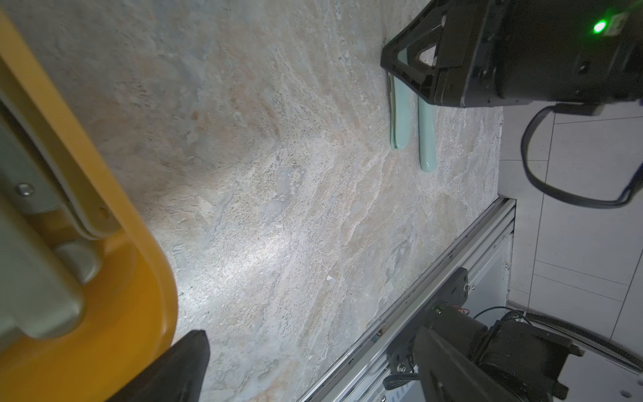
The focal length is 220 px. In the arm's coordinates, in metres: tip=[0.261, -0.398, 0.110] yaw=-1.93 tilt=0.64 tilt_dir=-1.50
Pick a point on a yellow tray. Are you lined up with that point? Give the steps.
Yellow tray: at (79, 366)
Spot straight below the gripper: (244, 260)
Gap right in the picture ≈ -0.088 m
Gap up in the picture ≈ -0.019 m
Picture right, in the arm's axes = (cos(yaw), sin(yaw)) = (cos(-1.93), sin(-1.93)) = (-0.352, -0.936)
Picture up, in the arm's axes = (-sin(yaw), cos(yaw)) = (0.936, -0.352)
Move = gap right * picture right + gap up * picture up = -0.088 * (-0.352, -0.936) + (-0.019) * (0.936, -0.352) = (0.013, 0.089) m
Target = tip + move = (0.261, -0.398) + (0.013, 0.089) = (0.274, -0.309) m
Distance to move = sqrt(0.013^2 + 0.089^2) = 0.090 m
Lined up (within 0.02 m)? 0.090 >= 0.02, so no
